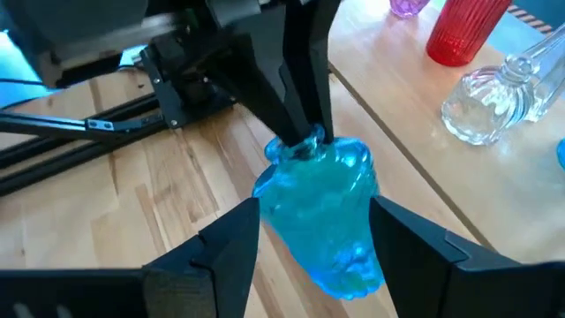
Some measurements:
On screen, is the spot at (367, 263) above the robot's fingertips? No.
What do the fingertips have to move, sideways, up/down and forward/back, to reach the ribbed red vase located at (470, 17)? I'd say 181 millimetres to the right, 90 millimetres up and 238 millimetres forward.
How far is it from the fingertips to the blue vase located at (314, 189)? Something like 27 millimetres.
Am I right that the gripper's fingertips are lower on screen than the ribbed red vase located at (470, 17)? Yes.
